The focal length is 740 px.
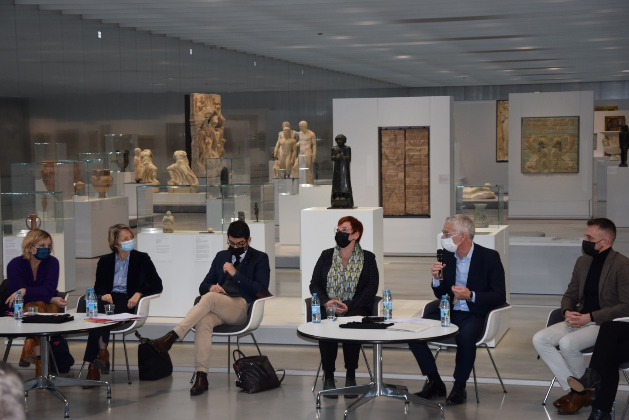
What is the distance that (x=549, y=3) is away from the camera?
38.5 feet

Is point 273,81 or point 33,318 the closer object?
point 33,318

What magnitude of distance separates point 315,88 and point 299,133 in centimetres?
957

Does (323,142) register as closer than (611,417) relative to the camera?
No

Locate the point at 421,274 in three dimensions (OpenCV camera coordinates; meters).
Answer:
(1.45, 0.87, 10.05)

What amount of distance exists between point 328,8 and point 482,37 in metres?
4.78

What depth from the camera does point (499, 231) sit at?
675cm

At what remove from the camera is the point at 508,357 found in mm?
6000

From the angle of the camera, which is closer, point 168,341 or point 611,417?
point 611,417

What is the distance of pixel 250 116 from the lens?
21.3 metres

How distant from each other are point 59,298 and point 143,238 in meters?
1.65

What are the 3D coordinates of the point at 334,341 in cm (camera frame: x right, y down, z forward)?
(12, 78, 440)

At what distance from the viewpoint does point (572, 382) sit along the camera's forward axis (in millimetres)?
4598

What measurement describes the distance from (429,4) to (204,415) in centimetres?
876

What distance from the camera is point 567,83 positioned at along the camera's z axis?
29594 millimetres

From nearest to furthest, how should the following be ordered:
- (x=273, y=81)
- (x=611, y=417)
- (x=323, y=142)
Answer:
(x=611, y=417), (x=273, y=81), (x=323, y=142)

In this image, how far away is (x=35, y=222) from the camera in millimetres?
8062

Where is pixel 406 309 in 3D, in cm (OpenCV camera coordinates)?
(92, 99, 744)

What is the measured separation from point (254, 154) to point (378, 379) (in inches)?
688

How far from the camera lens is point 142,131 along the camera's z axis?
16.4m

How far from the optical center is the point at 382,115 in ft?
37.7

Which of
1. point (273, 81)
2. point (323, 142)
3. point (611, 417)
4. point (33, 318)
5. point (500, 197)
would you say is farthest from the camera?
point (323, 142)

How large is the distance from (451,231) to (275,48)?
14.0 meters
